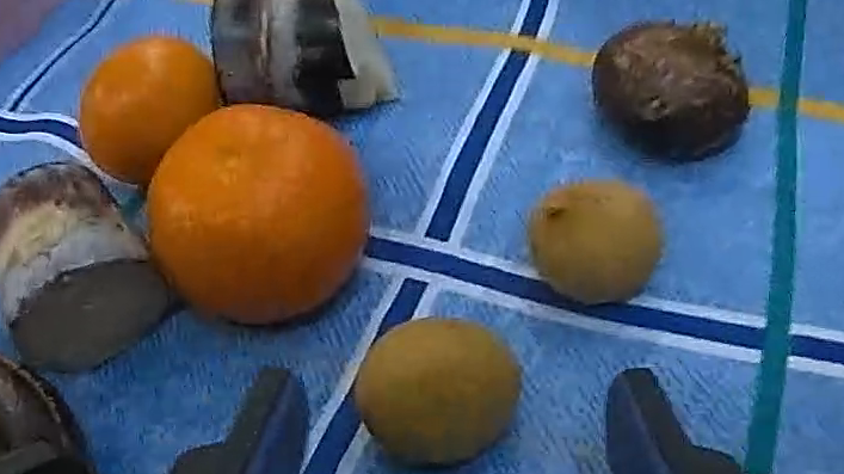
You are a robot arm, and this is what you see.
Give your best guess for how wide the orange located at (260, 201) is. Probably around 46 millimetres.
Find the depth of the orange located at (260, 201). Somewhere near 136 millimetres.
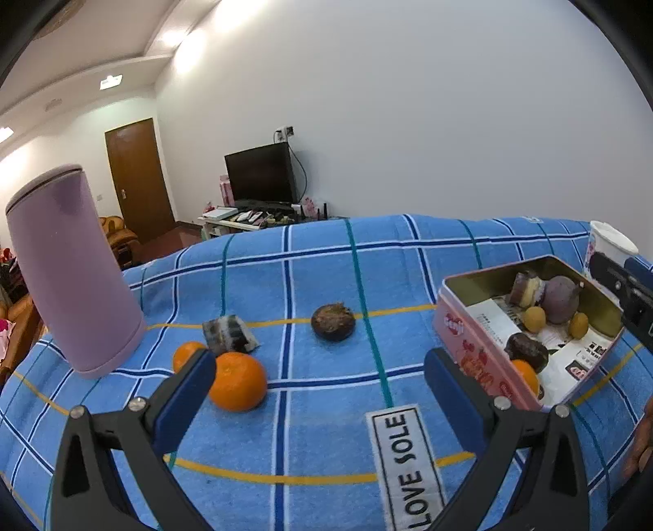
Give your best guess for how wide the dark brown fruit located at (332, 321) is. Probably around 40 millimetres.
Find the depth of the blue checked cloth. Somewhere near 126 millimetres.
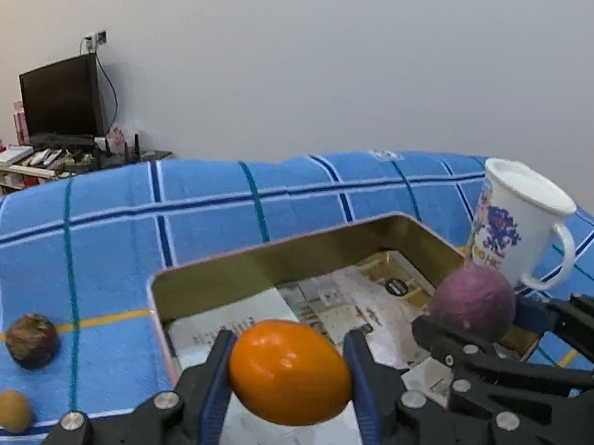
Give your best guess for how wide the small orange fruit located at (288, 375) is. Probably around 38 millimetres.
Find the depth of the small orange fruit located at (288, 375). Somewhere near 90 millimetres.
